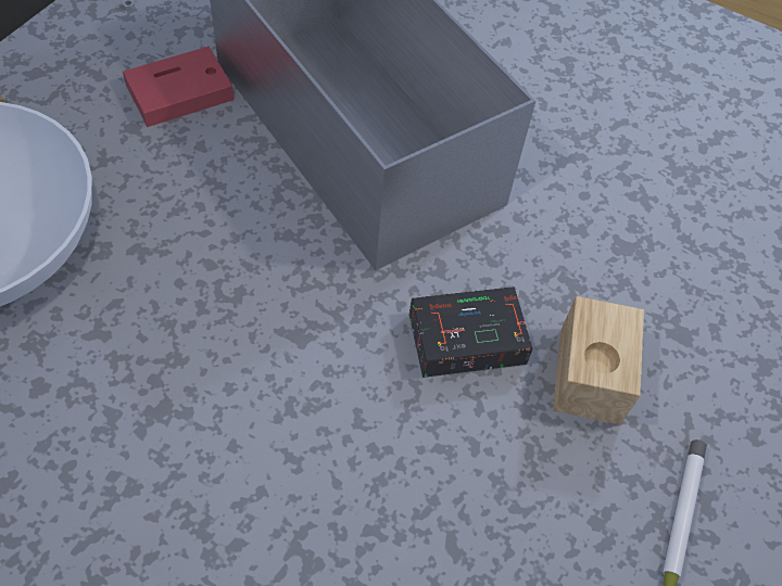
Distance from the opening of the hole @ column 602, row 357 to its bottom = 0.3 inches
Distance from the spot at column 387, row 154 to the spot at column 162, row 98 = 7.7 inches
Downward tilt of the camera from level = 57 degrees
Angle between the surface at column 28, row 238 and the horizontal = 3 degrees
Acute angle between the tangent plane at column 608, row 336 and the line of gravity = 89 degrees
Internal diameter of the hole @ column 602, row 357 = 1.0 inches
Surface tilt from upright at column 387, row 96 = 90 degrees
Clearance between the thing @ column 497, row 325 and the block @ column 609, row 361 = 0.9 inches
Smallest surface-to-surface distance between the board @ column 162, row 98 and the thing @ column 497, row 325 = 10.4 inches
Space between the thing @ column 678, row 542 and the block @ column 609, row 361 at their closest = 1.9 inches
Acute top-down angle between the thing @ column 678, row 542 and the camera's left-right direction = 69 degrees
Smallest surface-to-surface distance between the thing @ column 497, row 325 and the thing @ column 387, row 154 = 1.8 inches
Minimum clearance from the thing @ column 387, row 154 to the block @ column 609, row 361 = 4.6 inches
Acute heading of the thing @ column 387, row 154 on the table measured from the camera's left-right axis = 57 degrees
